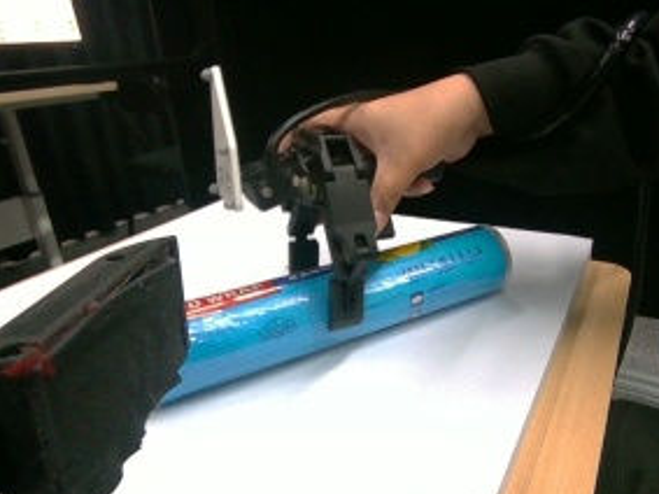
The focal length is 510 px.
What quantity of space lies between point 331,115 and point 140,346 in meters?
0.294

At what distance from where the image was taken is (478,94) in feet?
1.073

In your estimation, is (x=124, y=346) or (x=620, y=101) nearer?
(x=124, y=346)

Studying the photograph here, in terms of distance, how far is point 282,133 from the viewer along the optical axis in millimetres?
330

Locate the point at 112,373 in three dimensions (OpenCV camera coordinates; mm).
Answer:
(-30, 18, 75)

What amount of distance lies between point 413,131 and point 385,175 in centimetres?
3.5

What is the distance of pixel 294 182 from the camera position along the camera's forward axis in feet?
1.095

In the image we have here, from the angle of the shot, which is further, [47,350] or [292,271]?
[292,271]

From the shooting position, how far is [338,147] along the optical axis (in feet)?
1.052

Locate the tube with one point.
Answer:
(411,290)

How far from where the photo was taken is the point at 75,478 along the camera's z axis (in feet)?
0.220

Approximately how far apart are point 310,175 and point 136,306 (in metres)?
0.258

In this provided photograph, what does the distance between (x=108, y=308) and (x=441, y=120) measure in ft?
0.943

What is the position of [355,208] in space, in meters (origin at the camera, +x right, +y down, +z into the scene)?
(0.017, -0.025, 0.321)

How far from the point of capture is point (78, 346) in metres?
0.067

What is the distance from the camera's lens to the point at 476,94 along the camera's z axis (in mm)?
327

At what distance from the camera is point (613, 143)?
0.320m

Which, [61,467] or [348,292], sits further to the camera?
[348,292]
